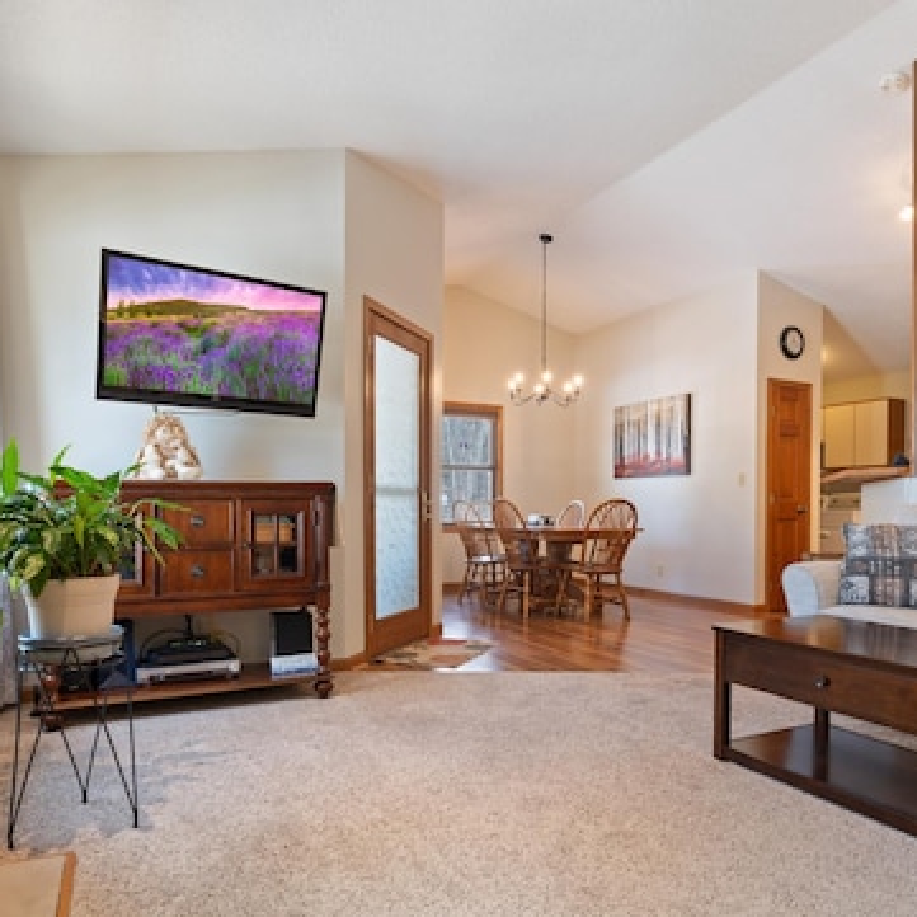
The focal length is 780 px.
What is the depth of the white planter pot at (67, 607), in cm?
214.1
